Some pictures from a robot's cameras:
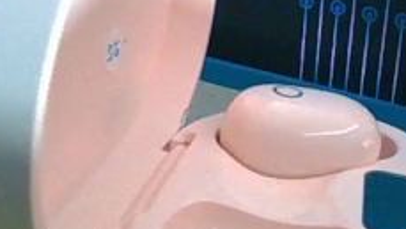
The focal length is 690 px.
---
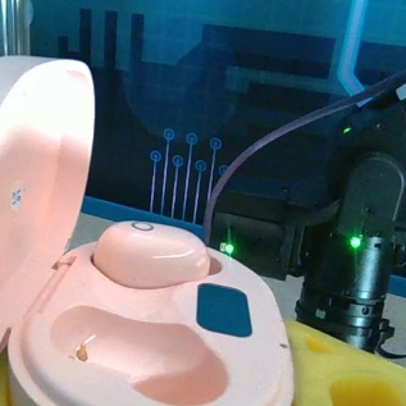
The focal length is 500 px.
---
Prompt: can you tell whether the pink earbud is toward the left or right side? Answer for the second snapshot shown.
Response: Left

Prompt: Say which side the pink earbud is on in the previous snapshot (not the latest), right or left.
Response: Right

